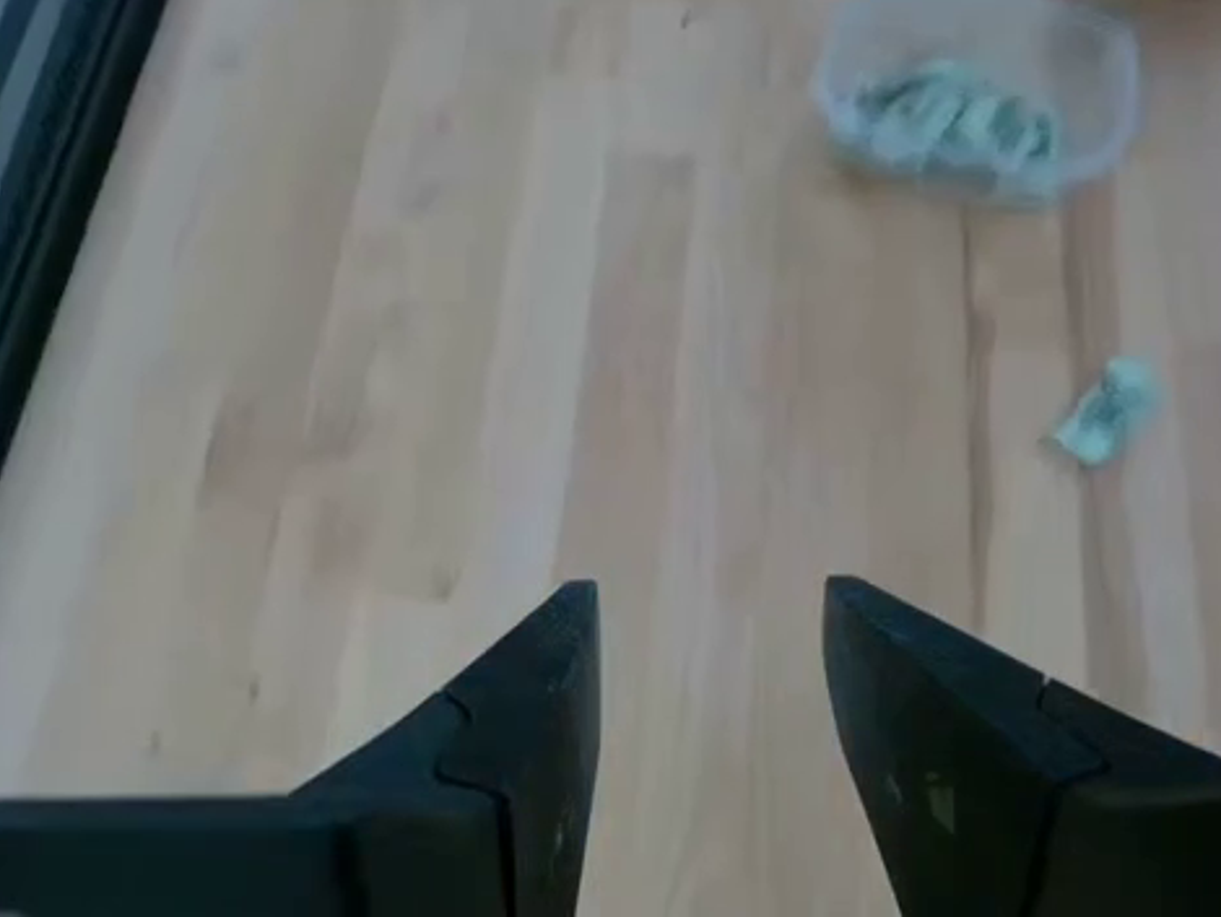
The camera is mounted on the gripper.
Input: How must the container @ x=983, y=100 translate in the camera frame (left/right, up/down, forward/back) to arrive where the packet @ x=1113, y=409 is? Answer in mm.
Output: right by 41 mm, down by 158 mm and back by 41 mm
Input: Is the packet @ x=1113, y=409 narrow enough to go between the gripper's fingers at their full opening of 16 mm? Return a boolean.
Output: false
